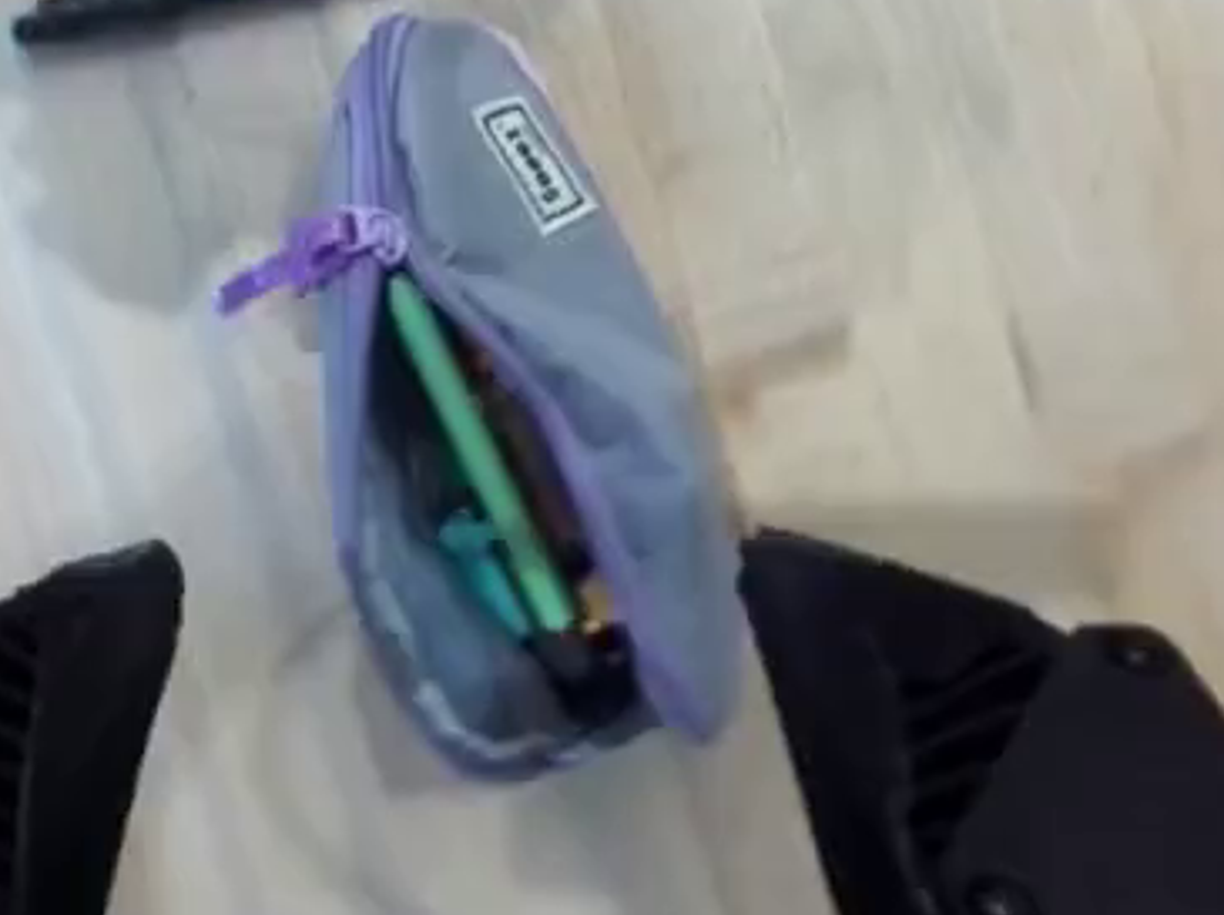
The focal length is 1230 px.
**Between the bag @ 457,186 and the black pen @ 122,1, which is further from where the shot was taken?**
the black pen

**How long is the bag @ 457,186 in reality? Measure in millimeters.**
roughly 200 millimeters

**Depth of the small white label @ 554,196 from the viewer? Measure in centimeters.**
roughly 33.6 centimeters

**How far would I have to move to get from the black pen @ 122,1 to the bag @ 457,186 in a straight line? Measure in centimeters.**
roughly 16.1 centimeters

